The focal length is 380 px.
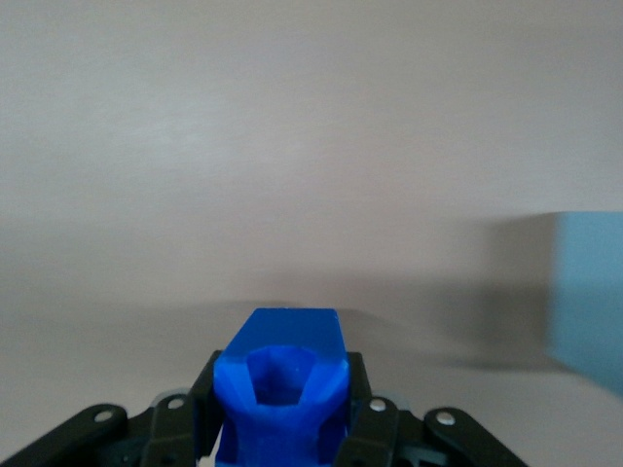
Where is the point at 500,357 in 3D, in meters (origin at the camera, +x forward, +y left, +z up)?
(0.237, -0.118, -0.079)

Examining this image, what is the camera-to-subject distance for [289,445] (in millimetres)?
127

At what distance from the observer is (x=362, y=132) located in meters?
0.23

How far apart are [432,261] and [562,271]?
7.4cm

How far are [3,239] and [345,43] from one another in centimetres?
24.9

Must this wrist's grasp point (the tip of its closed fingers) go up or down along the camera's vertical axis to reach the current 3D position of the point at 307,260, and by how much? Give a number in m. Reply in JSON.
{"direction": "up", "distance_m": 0.037}

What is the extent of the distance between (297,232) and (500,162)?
0.435 feet

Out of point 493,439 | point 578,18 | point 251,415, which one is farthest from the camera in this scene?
point 578,18

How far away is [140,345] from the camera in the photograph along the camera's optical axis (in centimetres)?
24.1

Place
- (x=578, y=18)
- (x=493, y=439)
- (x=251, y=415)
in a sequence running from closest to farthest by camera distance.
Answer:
(x=493, y=439)
(x=251, y=415)
(x=578, y=18)

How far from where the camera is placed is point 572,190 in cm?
23.0

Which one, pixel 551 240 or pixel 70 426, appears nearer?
pixel 70 426

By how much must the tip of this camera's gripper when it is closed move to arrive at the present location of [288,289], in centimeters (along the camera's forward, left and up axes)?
(8.2, 0.8, 1.8)

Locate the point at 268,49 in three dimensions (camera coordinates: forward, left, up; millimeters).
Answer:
(228, 29, 113)

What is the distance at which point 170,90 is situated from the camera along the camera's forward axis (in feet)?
0.76

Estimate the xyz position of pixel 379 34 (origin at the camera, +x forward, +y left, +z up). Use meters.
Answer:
(0.226, -0.038, 0.121)

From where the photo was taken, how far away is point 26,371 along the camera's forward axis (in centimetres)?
24.3

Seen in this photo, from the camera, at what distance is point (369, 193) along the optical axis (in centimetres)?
23.3

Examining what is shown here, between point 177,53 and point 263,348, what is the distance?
187 mm

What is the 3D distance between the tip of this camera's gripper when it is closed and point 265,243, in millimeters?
96

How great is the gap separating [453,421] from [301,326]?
0.296 feet

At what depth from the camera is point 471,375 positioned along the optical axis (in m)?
0.24

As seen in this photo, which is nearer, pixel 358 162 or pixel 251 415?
pixel 251 415

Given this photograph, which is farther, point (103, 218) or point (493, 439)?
point (103, 218)

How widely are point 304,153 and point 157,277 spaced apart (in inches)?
4.80

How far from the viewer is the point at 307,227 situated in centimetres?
23.4

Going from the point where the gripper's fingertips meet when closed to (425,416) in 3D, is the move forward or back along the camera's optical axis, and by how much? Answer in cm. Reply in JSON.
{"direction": "back", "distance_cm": 5.1}
